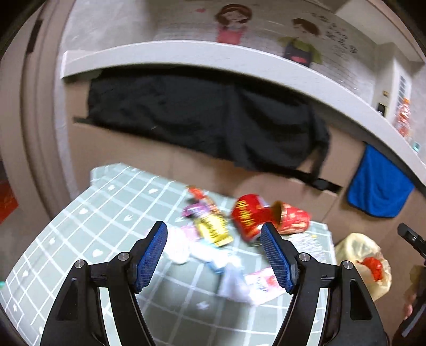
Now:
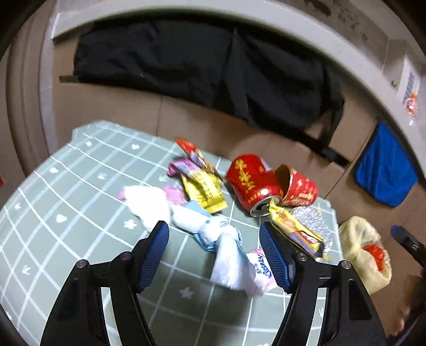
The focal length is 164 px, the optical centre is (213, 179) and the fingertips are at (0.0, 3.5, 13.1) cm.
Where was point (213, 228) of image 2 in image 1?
[221, 257]
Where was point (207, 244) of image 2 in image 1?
[216, 269]
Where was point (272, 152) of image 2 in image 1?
[270, 190]
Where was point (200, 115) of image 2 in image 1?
[206, 162]
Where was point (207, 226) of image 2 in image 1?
[216, 255]
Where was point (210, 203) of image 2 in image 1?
[218, 238]
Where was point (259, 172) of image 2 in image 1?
[258, 209]
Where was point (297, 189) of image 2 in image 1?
[290, 221]
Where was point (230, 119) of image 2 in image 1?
[231, 166]
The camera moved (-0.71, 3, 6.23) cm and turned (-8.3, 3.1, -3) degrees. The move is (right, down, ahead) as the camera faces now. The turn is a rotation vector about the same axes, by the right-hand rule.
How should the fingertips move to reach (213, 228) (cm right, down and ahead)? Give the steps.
In image 1: (221, 257)
Lens distortion: small
Without the rotation = (221, 257) rotated by (8.3, -3.1, 3) degrees = (209, 230)
Shift in x = 209 - 213 = -4 px, too small to triangulate
Depth: about 17.1 cm
Right of the camera: about 0.0 cm
Down from the camera: about 5.3 cm
Offset = (right, down, depth) - fingertips = (0.0, 5.3, 17.1) - (0.0, 3.5, 13.1) = (0.0, 1.8, 4.0) cm
Between the fingers? no
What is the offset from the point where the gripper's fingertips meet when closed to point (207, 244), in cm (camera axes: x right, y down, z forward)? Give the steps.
In image 1: (216, 269)
Lens distortion: too large to triangulate
Depth: about 17.5 cm
Right of the camera: about -0.7 cm
Down from the camera: about 7.3 cm
Offset = (right, down, depth) - fingertips = (-0.7, 7.3, 17.5) - (0.0, 3.5, 13.1) = (-0.7, 3.8, 4.4) cm
Between the fingers? no
